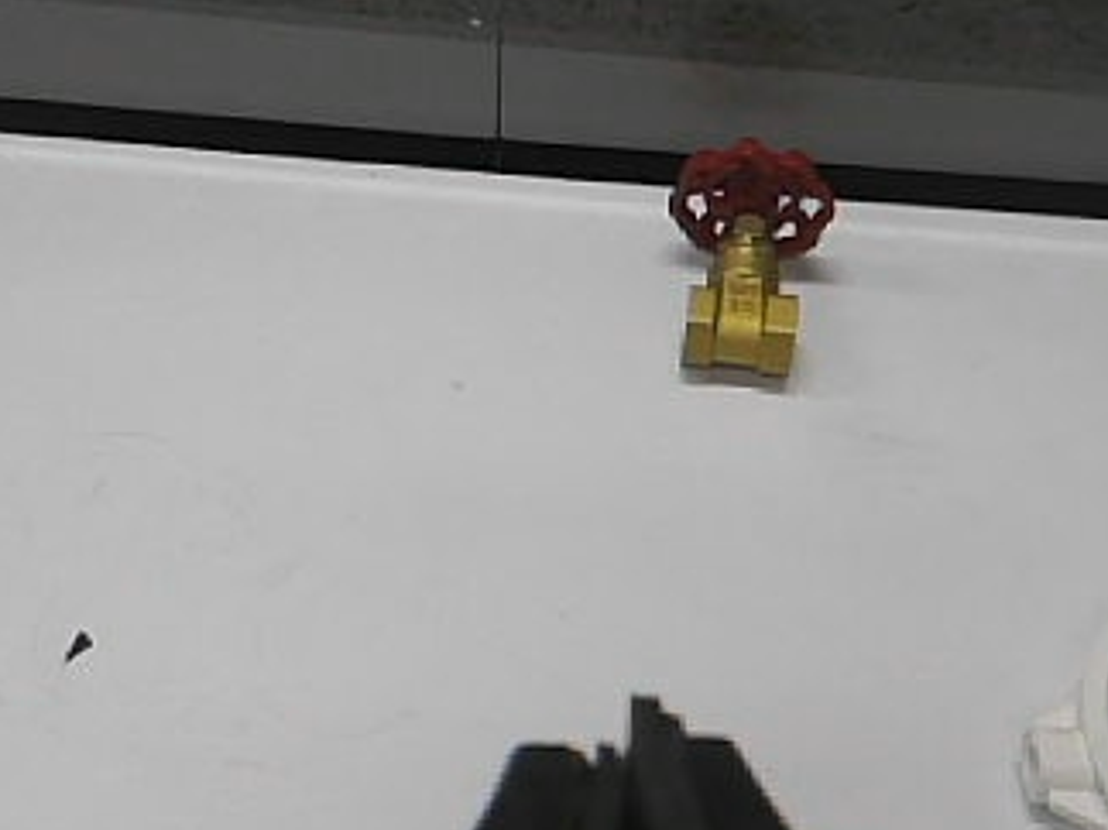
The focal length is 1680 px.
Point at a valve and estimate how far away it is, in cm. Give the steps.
Location: (756, 207)
Edges: (710, 365), (767, 149)
Size in the image = √((767 - 710)² + (365 - 149)²) = 223 px
Physical size ≈ 7.1 cm
Depth = focal length · physical size / size in the image = 1680 · 7.1 / 223 = 53.5 cm
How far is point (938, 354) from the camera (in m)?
0.529
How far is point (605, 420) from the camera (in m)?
0.498
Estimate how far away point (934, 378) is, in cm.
52.1
